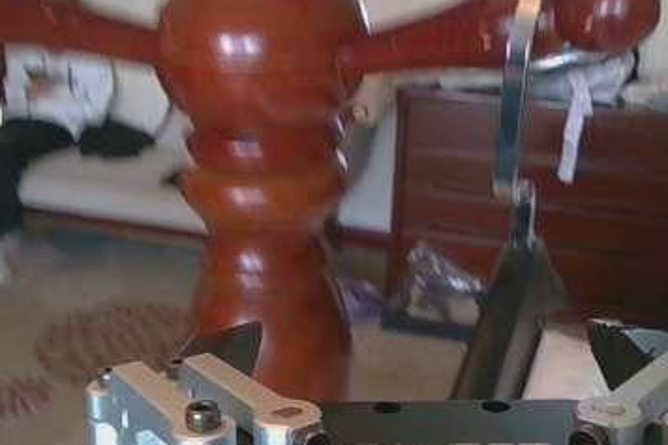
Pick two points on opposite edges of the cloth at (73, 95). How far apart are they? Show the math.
Actual size ~ 49.7 cm
Edges: (5, 85), (111, 101)
Size in the image = sqrt((111 - 5)**2 + (101 - 85)**2) = 107 px
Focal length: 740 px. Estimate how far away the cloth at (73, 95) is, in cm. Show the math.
Depth = focal length * actual size / size in the image = 740 * 49.7 / 107 = 343.7 cm
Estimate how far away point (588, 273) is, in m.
2.978
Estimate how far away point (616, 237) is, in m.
2.920
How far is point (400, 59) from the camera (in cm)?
27.5
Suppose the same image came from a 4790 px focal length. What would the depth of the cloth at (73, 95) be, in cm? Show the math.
Depth = focal length * actual size / size in the image = 4790 * 49.7 / 107 = 2224.9 cm
